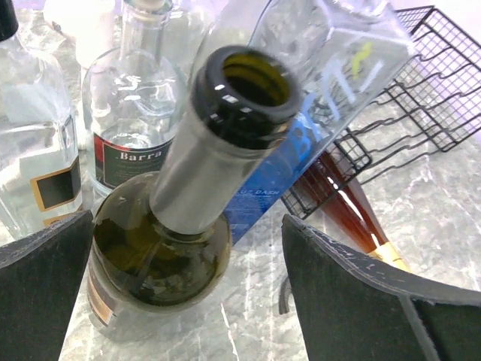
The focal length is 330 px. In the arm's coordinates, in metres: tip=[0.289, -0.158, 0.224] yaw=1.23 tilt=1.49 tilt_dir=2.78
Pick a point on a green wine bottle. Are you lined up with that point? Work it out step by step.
Green wine bottle: pixel (162, 238)
Going straight down, the gripper lands at: (187, 220)
Gap right in the picture ≈ -0.011 m
Gap up in the picture ≈ -0.013 m
Picture right, in the arm's axes = (cos(yaw), sin(yaw)) = (cos(1.23), sin(1.23)) = (0.334, 0.942)
Picture up, in the arm's axes = (-sin(yaw), cos(yaw)) = (-0.942, 0.334)
Move = gap right · picture right + gap up · picture up = -0.011 · (0.334, 0.942) + (-0.013) · (-0.942, 0.334) = (0.009, -0.015) m
Goal = tip + move = (0.289, -0.158) + (0.009, -0.015) = (0.298, -0.173) m
Distance to move = √(0.009² + (-0.015)²) = 0.017 m
Lined up (within 0.02 m)? 0.017 < 0.02, so yes
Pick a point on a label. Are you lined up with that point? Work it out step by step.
Label: pixel (56, 187)
Going straight down, the gripper lands at: (187, 220)
Gap right in the picture ≈ -0.079 m
Gap up in the picture ≈ 0.057 m
Picture right, in the arm's axes = (cos(yaw), sin(yaw)) = (cos(1.23), sin(1.23)) = (0.334, 0.942)
Picture up, in the arm's axes = (-sin(yaw), cos(yaw)) = (-0.942, 0.334)
Move = gap right · picture right + gap up · picture up = -0.079 · (0.334, 0.942) + 0.057 · (-0.942, 0.334) = (-0.080, -0.055) m
Goal = tip + move = (0.289, -0.158) + (-0.080, -0.055) = (0.209, -0.213) m
Distance to move = √((-0.080)² + (-0.055)²) = 0.097 m
Lined up (within 0.02 m)? 0.097 ≥ 0.02, so no
